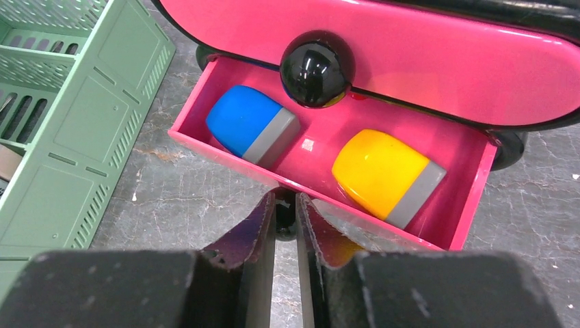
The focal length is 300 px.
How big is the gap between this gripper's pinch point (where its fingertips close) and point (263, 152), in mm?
40

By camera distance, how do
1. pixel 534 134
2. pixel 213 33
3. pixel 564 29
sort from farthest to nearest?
pixel 534 134, pixel 213 33, pixel 564 29

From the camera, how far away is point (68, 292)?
32mm

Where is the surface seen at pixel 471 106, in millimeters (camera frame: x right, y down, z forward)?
(75, -24, 121)

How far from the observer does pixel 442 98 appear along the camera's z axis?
0.124m

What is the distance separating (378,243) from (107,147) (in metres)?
0.260

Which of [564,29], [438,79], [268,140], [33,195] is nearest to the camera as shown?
[564,29]

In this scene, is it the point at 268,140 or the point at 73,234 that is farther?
the point at 73,234

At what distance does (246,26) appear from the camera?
13.4cm

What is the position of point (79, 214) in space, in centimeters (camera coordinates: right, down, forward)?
(-18.7, 4.4, 26.3)

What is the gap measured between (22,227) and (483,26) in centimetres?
30.3

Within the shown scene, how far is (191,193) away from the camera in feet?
0.921

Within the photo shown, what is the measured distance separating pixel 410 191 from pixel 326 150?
5.9 centimetres

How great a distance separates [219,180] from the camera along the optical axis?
280 millimetres

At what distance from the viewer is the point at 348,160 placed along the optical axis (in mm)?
173

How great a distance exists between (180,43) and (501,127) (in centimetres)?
33.3

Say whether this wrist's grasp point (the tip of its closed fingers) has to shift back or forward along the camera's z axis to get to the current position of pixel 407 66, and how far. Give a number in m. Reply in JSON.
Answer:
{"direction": "back", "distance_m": 0.034}

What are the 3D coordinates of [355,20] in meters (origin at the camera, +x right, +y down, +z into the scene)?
(0.024, -0.052, 0.106)

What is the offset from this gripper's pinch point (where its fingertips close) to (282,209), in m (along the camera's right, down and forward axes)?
(-0.001, 0.006, 0.000)

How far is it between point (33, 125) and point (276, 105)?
32.3cm

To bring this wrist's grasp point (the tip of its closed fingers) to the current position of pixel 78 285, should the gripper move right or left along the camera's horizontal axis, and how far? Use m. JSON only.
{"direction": "left", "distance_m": 0.021}

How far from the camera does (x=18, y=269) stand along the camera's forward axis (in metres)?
0.223

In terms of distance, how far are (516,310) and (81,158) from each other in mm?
303

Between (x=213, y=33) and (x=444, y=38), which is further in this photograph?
(x=213, y=33)

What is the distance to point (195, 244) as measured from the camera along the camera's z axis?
26.4cm

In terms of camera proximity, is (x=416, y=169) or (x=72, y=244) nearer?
(x=416, y=169)

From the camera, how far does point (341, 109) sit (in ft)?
0.649
